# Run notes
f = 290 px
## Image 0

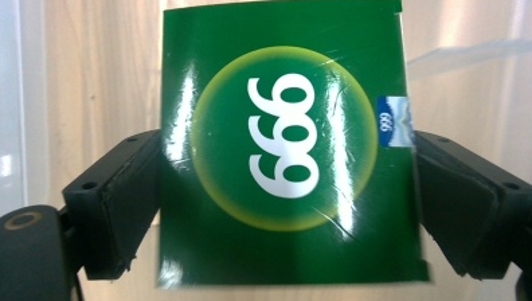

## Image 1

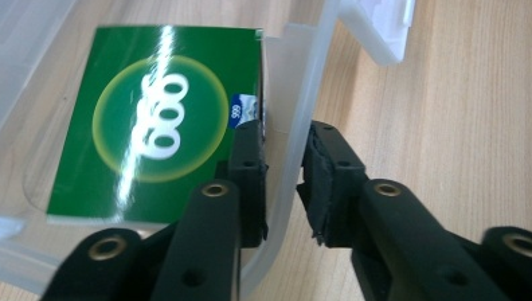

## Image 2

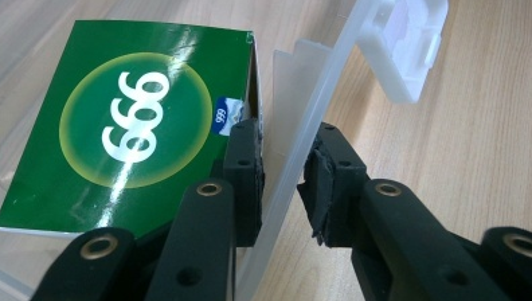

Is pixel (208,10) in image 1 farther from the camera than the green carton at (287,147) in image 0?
Yep
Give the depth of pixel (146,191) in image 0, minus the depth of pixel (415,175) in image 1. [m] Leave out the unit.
-0.097
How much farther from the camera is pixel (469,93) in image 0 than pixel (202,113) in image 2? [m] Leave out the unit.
0.059
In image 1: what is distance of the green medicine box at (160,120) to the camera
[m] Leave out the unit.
0.115
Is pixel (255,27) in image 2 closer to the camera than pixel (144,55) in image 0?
Nope
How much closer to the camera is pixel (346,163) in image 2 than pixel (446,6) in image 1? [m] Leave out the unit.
0.135
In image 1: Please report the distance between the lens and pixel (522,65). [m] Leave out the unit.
0.197
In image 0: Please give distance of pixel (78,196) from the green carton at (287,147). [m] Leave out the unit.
0.054
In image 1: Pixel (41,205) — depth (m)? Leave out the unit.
0.190
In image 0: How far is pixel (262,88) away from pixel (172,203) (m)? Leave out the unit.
0.044
